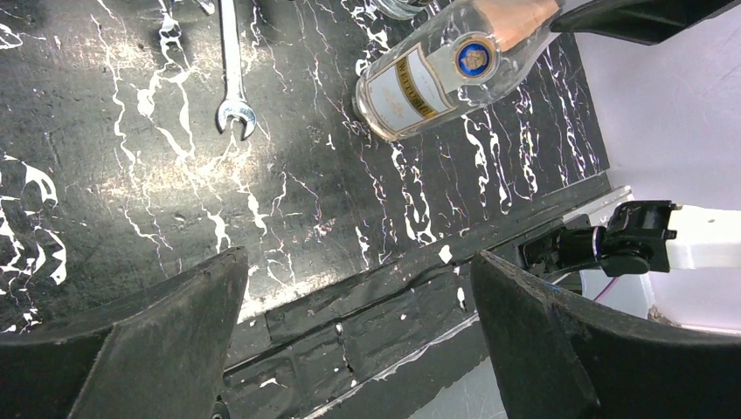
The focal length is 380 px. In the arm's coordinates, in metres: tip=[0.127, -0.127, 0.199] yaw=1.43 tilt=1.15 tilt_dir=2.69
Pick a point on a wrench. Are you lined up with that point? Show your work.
Wrench: at (235, 108)
Spot straight below the gripper: (227, 269)
Error right in the image ~ -0.002 m
Error up in the image ~ 0.136 m
Image right, in the arm's axes = (cos(yaw), sin(yaw)) = (cos(1.43), sin(1.43)) = (0.140, 0.990)
Image up, in the arm's axes = (-sin(yaw), cos(yaw)) = (-0.990, 0.140)
Move = error right * image right + error up * image up = -0.002 * (0.140, 0.990) + 0.136 * (-0.990, 0.140) = (-0.135, 0.017) m
Goal = tip + move = (0.127, -0.127) + (-0.135, 0.017) = (-0.008, -0.110) m
Distance to move = sqrt((-0.135)**2 + 0.017**2) = 0.136 m
Lined up (within 0.02 m)? 0.136 >= 0.02, so no
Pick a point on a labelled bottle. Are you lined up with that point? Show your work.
Labelled bottle: at (464, 58)
Spot straight below the gripper: (227, 269)
Error right in the image ~ 0.120 m
Error up in the image ~ 0.150 m
Image right, in the arm's axes = (cos(yaw), sin(yaw)) = (cos(1.43), sin(1.43)) = (0.140, 0.990)
Image up, in the arm's axes = (-sin(yaw), cos(yaw)) = (-0.990, 0.140)
Move = error right * image right + error up * image up = 0.120 * (0.140, 0.990) + 0.150 * (-0.990, 0.140) = (-0.132, 0.140) m
Goal = tip + move = (0.127, -0.127) + (-0.132, 0.140) = (-0.005, 0.013) m
Distance to move = sqrt((-0.132)**2 + 0.140**2) = 0.192 m
Lined up (within 0.02 m)? 0.192 >= 0.02, so no
